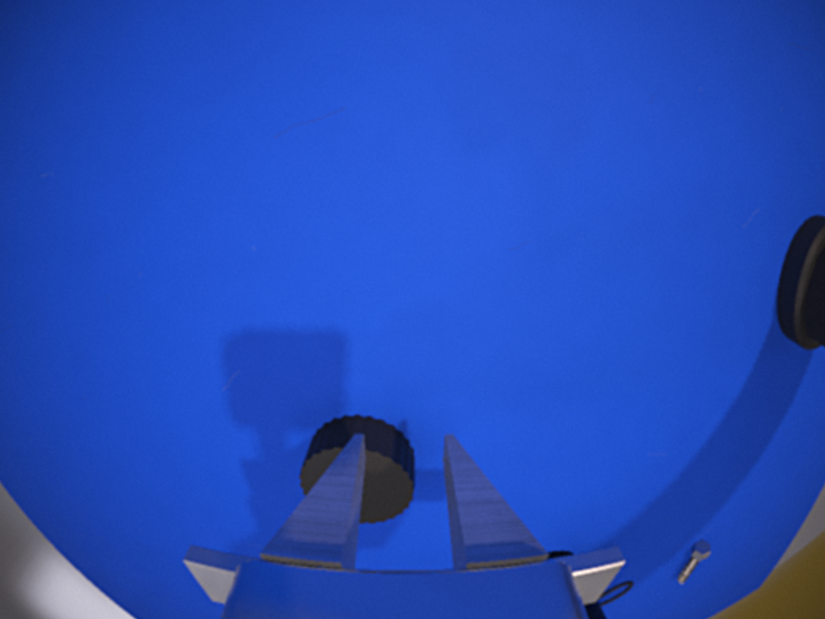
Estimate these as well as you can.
Check whether the end effector's approach axis comes within 10 millimetres of the cap. Yes or no?
no
Is the tool tip closer to the spot at x=587, y=129 or the spot at x=48, y=448?
spot at x=587, y=129
How far in the gripper's pointing direction does the bolt lie beyond the fingertips (mm)? Leave out the unit.
32
Vertically, in the gripper's view, how far is the bolt from the jaws' center line (mm)?
down 205
What's the approach-axis offset to the cap from the fingertips (mm)? Leave out the unit.
28
